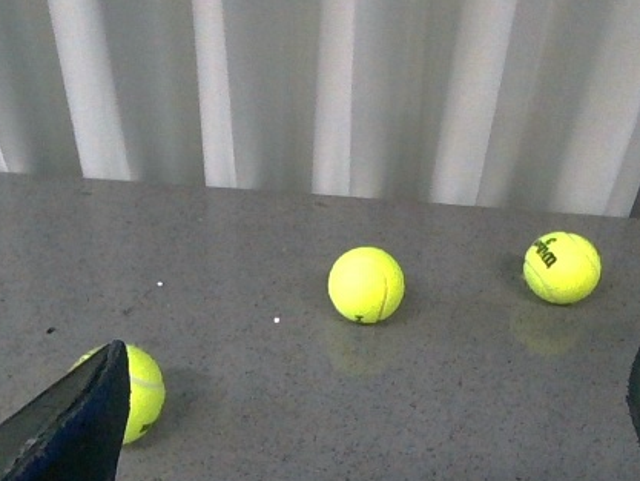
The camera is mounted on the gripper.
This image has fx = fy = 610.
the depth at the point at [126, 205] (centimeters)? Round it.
Roughly 71 cm from the viewpoint.
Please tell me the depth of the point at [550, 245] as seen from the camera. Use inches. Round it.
Looks like 22 in.
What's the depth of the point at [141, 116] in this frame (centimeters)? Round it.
Maybe 74 cm.
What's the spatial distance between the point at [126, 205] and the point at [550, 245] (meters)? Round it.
Somewhere around 0.46 m.
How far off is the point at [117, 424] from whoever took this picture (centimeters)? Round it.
Looks like 10 cm.
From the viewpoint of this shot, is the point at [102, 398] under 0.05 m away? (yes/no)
No.
